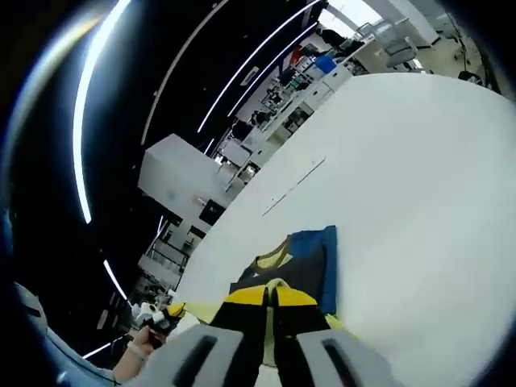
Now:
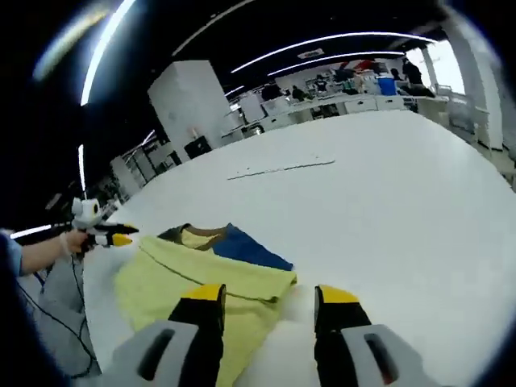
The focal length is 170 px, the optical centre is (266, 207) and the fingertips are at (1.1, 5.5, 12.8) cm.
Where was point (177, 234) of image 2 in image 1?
[255, 267]
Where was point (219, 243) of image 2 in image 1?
[290, 247]
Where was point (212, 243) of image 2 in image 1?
[285, 252]
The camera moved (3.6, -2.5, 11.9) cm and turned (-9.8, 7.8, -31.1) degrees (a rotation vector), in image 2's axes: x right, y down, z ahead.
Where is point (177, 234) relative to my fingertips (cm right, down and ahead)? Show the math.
In image 1: (255, 267)
Lens distortion: too large to triangulate
Depth ≈ 30.6 cm
Right of the camera ≈ -17.9 cm
Down from the camera ≈ 5.4 cm
From the fingertips = (right, down, depth) - fingertips = (-17.9, 5.4, 30.6) - (1.1, 5.5, 12.8) = (-19.0, -0.1, 17.8) cm
Would closing now pinch that exact spot? no
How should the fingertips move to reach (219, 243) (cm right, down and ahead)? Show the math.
In image 1: (290, 247)
Lens distortion: too large to triangulate
Depth ≈ 23.9 cm
Right of the camera ≈ -6.9 cm
Down from the camera ≈ 5.3 cm
From the fingertips = (right, down, depth) - fingertips = (-6.9, 5.3, 23.9) - (1.1, 5.5, 12.8) = (-8.0, -0.2, 11.1) cm
Would closing now pinch that exact spot? no
